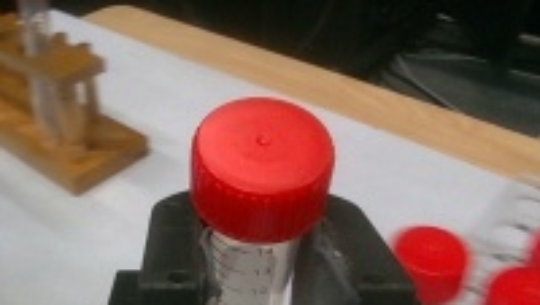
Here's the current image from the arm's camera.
Operator: What depth does the camera see the point at (98, 168) at, in inches? Roughly is fine.
Robot: 15 inches
Operator: Where in the image can you see a red-capped tube? Answer "missing" if you can't see it.
Robot: (255, 252)
Operator: The point at (79, 128): more than 30 inches from the lens or not? Answer yes or no.
Robot: no
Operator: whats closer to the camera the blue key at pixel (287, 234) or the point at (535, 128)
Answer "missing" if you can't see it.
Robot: missing
